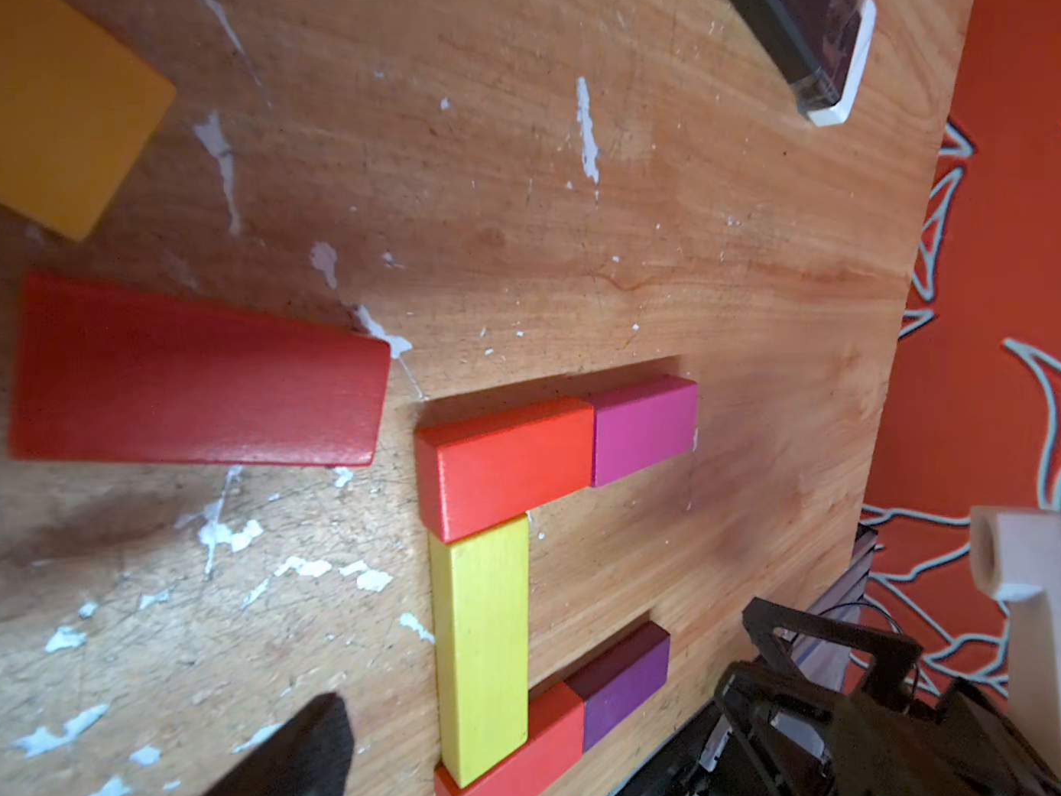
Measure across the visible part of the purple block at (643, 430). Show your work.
True span ≈ 3.1 cm
Opposite edges: (631, 386), (652, 464)
Apparent span = sqrt((652 - 631)^2 + (464 - 386)^2) = 81 px
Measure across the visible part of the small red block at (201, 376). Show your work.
True span ≈ 2.9 cm
Opposite edges: (194, 461), (208, 302)
Apparent span = sqrt((208 - 194)^2 + (461 - 302)^2) = 160 px
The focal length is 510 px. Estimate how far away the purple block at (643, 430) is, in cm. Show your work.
Distance = focal length * true span / apparent span = 510 * 3.1 / 81 = 19.5 cm
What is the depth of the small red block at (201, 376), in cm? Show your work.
Distance = focal length * true span / apparent span = 510 * 2.9 / 160 = 9.2 cm
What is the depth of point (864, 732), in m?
0.08
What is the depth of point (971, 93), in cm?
44.6
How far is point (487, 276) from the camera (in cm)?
15.1
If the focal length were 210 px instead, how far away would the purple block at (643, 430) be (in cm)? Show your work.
Distance = focal length * true span / apparent span = 210 * 3.1 / 81 = 8.0 cm
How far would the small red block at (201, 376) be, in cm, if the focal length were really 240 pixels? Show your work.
Distance = focal length * true span / apparent span = 240 * 2.9 / 160 = 4.3 cm
